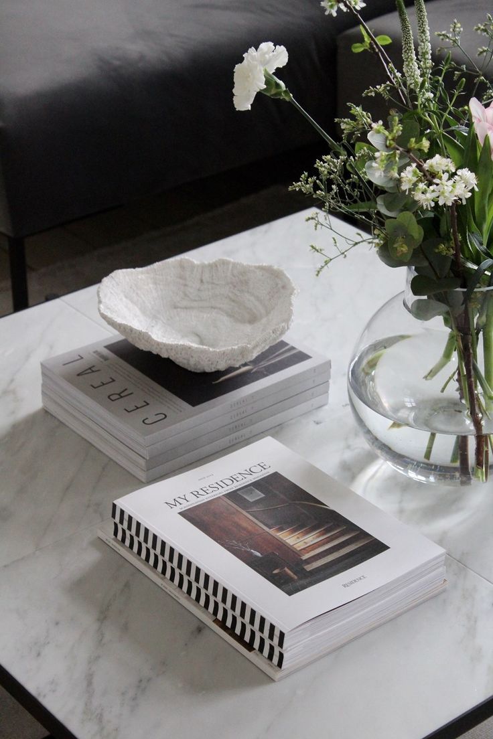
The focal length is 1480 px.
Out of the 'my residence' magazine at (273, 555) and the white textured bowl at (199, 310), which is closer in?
Should be the 'my residence' magazine.
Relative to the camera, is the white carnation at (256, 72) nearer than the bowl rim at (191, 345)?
yes
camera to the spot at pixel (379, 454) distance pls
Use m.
Looks like 1.521 metres.
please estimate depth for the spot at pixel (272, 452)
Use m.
It's about 1.498 metres away.
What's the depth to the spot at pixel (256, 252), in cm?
197.1 centimetres from the camera.
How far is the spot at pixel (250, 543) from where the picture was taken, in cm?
136.9 centimetres.
